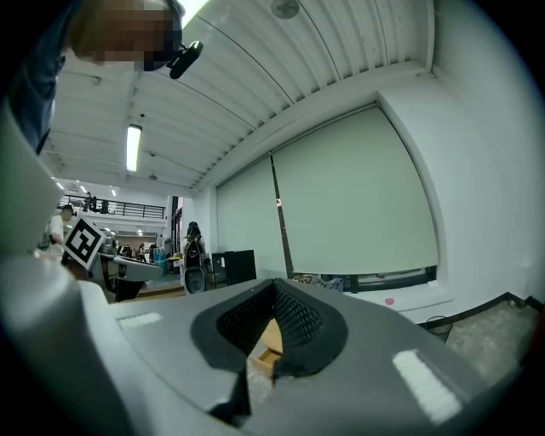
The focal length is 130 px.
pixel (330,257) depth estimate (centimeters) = 136
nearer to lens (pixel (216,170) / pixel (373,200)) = pixel (373,200)
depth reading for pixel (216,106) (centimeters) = 130
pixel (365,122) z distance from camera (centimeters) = 113
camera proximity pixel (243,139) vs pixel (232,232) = pixel (243,139)
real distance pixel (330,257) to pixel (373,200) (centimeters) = 76
